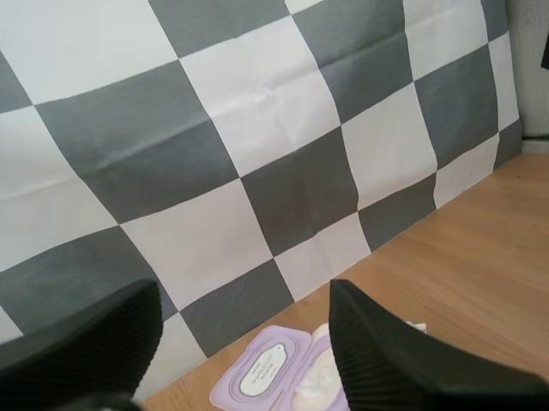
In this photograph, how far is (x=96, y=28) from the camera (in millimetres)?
337

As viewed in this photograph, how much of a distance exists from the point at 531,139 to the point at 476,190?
0.162 metres

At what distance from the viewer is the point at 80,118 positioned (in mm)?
344

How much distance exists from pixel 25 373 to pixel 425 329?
0.404 meters

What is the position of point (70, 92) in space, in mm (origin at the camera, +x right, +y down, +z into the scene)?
(-214, -115, 337)

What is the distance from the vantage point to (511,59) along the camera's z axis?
22.26 inches

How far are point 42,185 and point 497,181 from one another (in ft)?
2.302

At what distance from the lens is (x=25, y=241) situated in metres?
0.363

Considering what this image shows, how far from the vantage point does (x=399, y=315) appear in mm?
415

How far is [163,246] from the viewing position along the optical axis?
1.404 ft

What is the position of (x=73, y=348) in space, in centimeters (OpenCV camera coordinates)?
(-4.7, 3.3, 7.5)

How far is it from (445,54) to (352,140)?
0.205 m

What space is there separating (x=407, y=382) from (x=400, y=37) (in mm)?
497

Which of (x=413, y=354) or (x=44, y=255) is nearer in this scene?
(x=413, y=354)

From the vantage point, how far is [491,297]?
397 mm

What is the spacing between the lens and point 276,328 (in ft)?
1.261

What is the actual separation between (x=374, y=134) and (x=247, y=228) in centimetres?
22.7

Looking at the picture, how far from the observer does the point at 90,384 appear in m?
0.081

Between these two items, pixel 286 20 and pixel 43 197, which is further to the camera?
pixel 286 20

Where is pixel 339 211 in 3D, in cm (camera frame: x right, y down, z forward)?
(9.1, 1.0, 51.9)

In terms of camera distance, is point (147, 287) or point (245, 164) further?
point (245, 164)

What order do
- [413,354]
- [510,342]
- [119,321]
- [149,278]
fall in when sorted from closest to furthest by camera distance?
[413,354]
[119,321]
[510,342]
[149,278]

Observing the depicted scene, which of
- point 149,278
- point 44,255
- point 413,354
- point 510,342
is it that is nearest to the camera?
point 413,354
